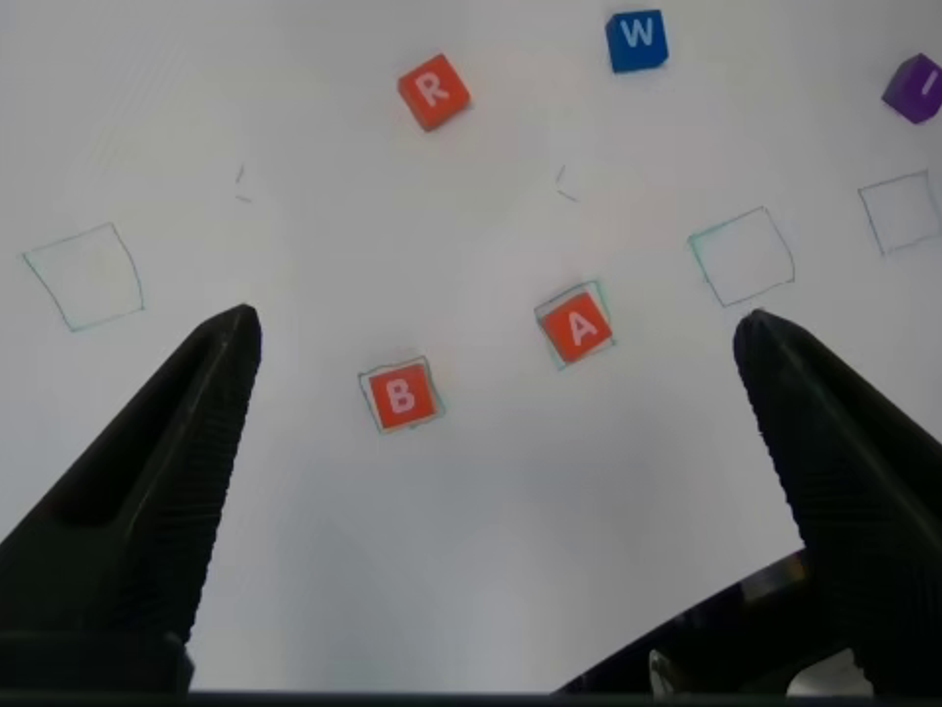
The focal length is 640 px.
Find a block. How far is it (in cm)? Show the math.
Pixel: (919, 87)
Edge pixels: (897, 73), (941, 106)
Span in pixels = sqrt((941 - 897)^2 + (106 - 73)^2) = 55 px
Actual span: about 3.4 cm
Depth = focal length * actual span / span in pixels = 640 * 3.4 / 55 = 39.6 cm
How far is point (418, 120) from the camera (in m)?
0.358
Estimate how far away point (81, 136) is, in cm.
34.1
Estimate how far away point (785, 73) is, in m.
0.396
